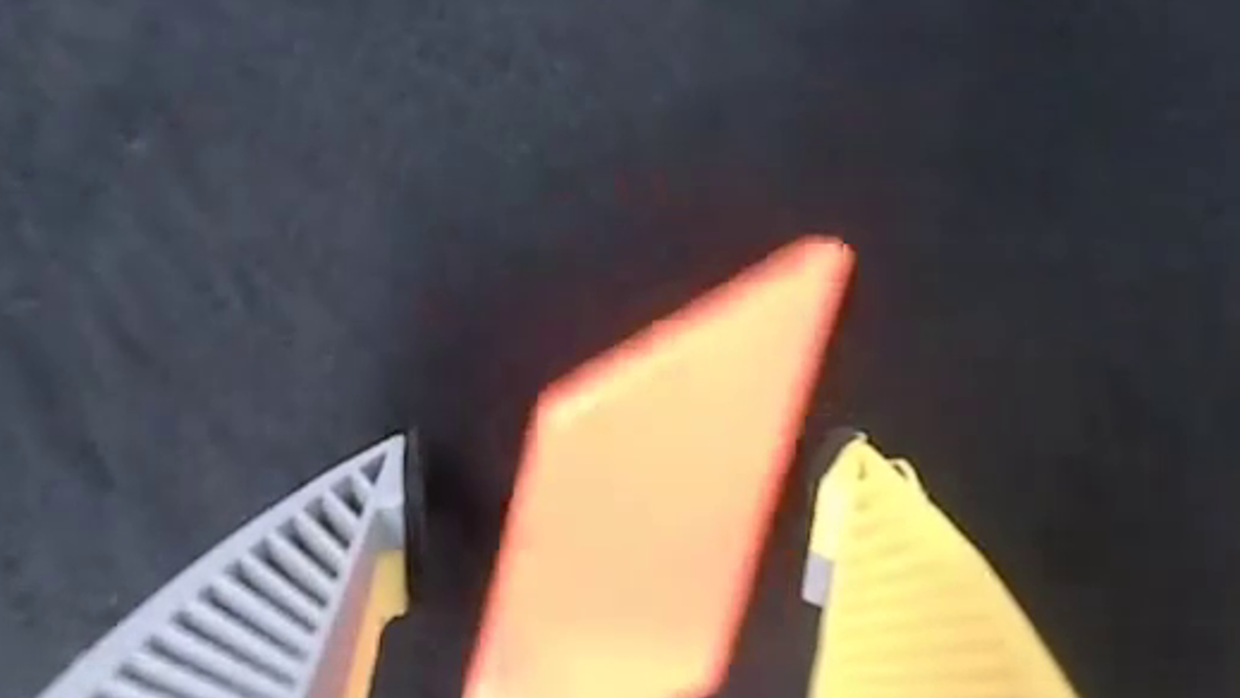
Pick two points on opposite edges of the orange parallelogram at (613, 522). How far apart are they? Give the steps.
Actual size ≈ 2.8 cm
Endpoints: (514, 491), (754, 566)
Apparent size = √((754 − 514)² + (566 − 491)²) = 251 px
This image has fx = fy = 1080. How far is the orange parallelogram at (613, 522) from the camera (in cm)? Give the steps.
Depth = focal length × actual size ÷ apparent size = 1080 × 2.8 ÷ 251 = 12.0 cm
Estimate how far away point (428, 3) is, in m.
0.115
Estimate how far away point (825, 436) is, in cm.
12.3
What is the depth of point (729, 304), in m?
0.117
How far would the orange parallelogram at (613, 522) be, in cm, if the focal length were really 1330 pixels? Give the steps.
Depth = focal length × actual size ÷ apparent size = 1330 × 2.8 ÷ 251 = 14.8 cm
